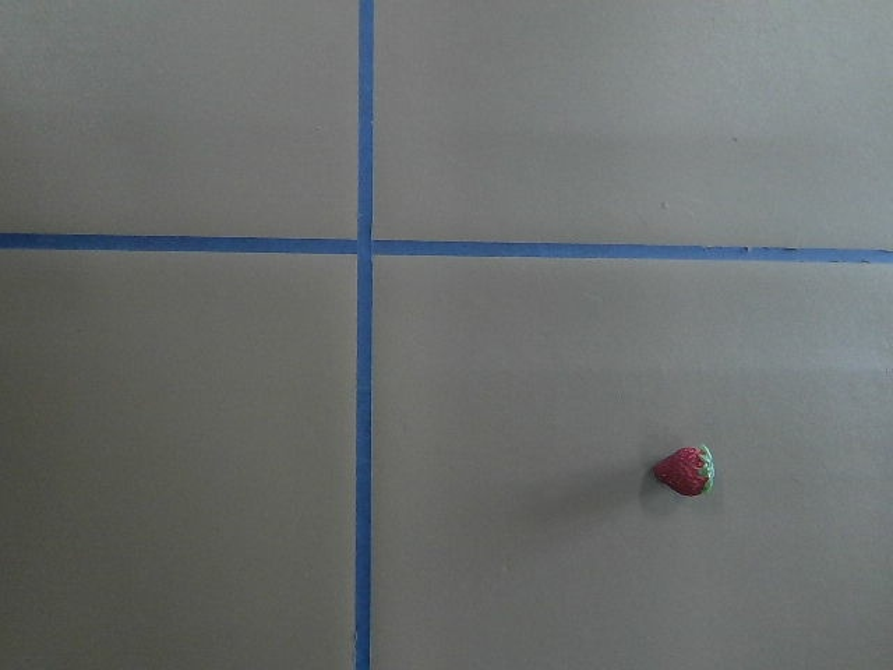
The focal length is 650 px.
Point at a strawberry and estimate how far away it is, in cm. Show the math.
Position in the image: (687, 471)
Endpoints: (655, 474), (713, 469)
Apparent size = √((713 − 655)² + (474 − 469)²) = 58 px
Actual size ≈ 3.7 cm
Depth = focal length × actual size / apparent size = 650 × 3.7 / 58 = 41.5 cm
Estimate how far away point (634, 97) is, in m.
0.454
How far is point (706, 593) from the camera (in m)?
0.439
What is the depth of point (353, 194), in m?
0.433
